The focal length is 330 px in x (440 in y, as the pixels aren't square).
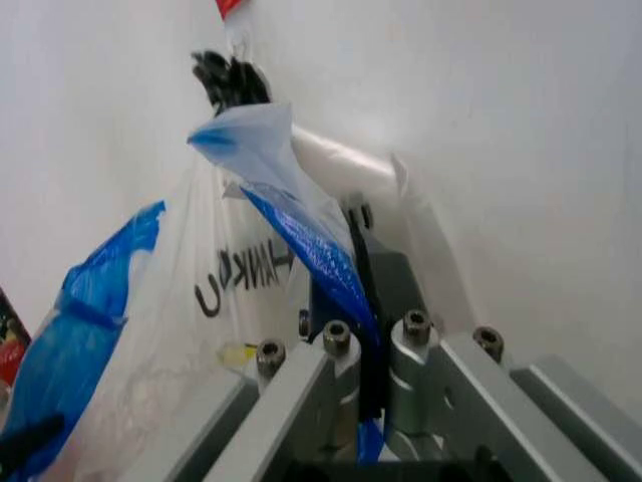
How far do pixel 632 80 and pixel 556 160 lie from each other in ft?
0.278

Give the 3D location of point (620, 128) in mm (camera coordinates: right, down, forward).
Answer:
(336, -96, 355)

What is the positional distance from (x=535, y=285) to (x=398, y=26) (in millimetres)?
310

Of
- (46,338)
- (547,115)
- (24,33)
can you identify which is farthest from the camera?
(24,33)

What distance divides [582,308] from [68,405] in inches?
22.27

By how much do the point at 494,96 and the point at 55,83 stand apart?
0.668 meters

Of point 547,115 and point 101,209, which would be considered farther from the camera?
point 101,209

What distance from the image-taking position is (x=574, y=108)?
0.361 metres

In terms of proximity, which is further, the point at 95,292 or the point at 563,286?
the point at 563,286

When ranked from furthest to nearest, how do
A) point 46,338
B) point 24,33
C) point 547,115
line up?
point 24,33 > point 547,115 > point 46,338

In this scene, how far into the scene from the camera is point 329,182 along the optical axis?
1.419ft

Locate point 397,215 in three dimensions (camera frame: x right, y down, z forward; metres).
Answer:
(0.104, -0.027, 0.419)

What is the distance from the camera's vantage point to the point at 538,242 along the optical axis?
415 millimetres

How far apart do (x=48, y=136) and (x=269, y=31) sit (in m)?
0.450

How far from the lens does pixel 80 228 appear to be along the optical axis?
0.628 meters

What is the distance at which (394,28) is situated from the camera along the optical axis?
0.384m

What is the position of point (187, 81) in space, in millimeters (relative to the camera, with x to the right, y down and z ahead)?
(-190, -178, 474)

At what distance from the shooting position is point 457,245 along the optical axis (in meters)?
0.432

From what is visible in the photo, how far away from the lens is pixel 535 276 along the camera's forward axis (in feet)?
1.404

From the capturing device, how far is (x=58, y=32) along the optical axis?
50.5 centimetres

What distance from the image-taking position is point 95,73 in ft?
1.675

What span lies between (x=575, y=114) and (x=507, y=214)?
0.353ft

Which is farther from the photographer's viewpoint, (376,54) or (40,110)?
(40,110)
